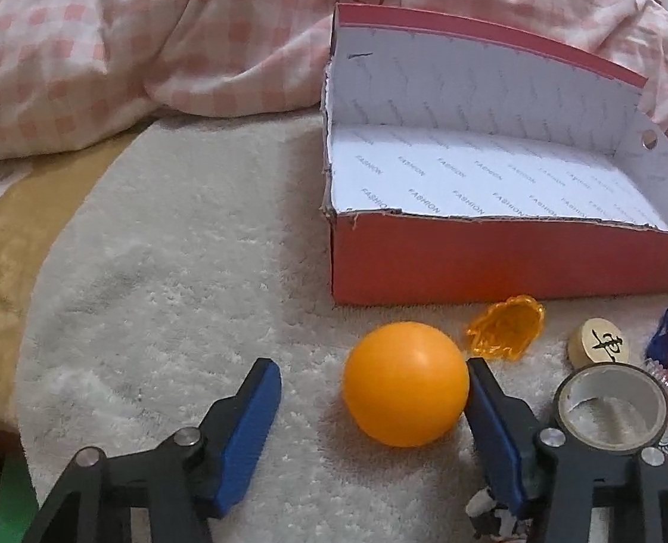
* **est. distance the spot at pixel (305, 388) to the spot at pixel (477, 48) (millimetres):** 250
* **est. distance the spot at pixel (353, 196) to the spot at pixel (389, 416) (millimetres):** 132
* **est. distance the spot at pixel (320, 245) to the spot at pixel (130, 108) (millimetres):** 226
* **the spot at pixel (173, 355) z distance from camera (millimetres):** 131
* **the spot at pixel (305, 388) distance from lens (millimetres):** 127
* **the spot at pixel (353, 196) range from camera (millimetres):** 197
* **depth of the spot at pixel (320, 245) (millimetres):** 174
